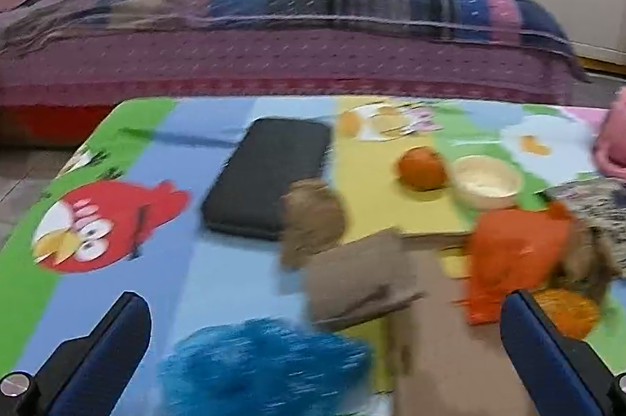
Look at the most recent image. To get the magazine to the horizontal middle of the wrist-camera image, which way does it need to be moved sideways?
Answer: left
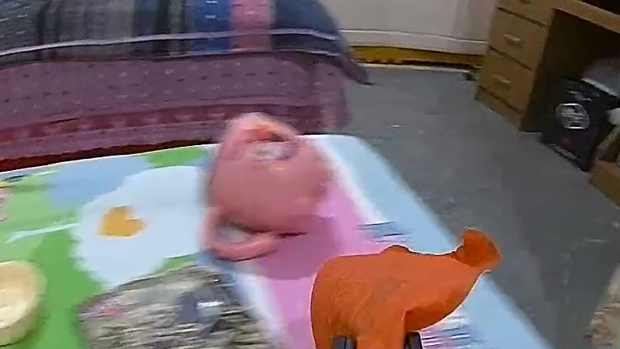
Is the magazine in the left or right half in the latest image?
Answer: left
